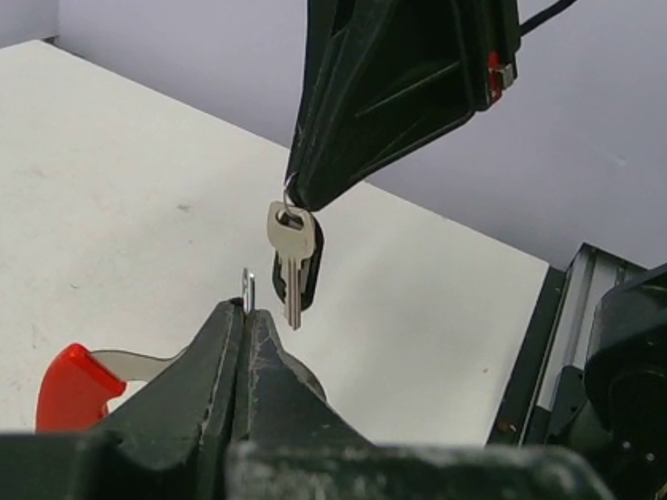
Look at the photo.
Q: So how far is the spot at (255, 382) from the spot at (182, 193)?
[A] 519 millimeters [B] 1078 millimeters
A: A
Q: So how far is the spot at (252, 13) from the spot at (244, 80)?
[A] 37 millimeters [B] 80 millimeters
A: B
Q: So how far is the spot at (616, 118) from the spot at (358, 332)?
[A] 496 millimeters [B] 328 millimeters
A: B
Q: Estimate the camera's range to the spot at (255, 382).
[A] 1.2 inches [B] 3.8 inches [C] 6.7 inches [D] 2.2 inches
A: B
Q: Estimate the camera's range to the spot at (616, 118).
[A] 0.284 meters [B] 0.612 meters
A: B
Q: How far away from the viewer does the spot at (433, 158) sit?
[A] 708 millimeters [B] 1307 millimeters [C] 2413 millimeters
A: A
